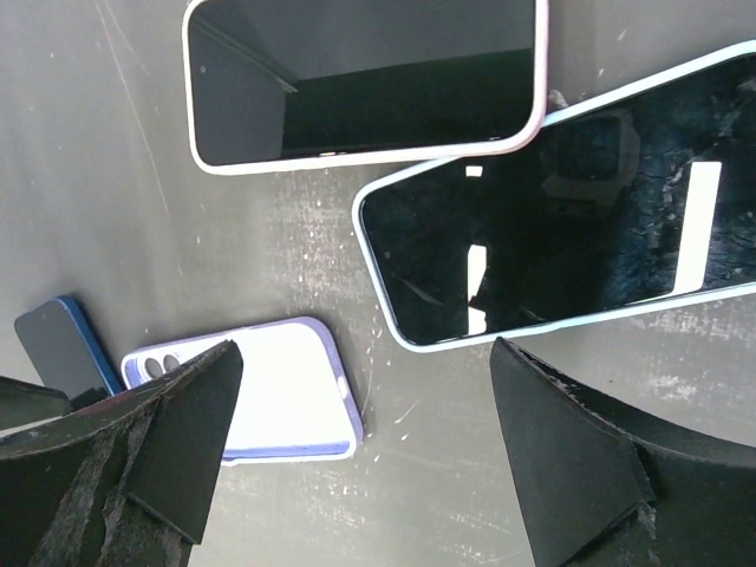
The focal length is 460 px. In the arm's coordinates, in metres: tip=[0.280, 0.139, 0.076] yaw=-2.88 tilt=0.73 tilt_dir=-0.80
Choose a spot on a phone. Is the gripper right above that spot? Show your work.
Phone: pixel (620, 215)
Going straight down, the gripper lands at: (417, 308)
Error right in the image: about 0.073 m
Error up in the image: about 0.043 m
Image right, in the arm's axes = (cos(yaw), sin(yaw)) = (cos(-2.88), sin(-2.88)) = (-0.966, -0.259)
Image up, in the arm's axes = (-sin(yaw), cos(yaw)) = (0.259, -0.966)
Move = error right * image right + error up * image up = 0.073 * (-0.966, -0.259) + 0.043 * (0.259, -0.966) = (-0.059, -0.060) m
New position = tip + move = (0.280, 0.139) + (-0.059, -0.060) = (0.221, 0.079) m
Length of the move = sqrt((-0.059)^2 + (-0.060)^2) = 0.084 m
Lined up (within 0.02 m)? 0.084 >= 0.02, so no
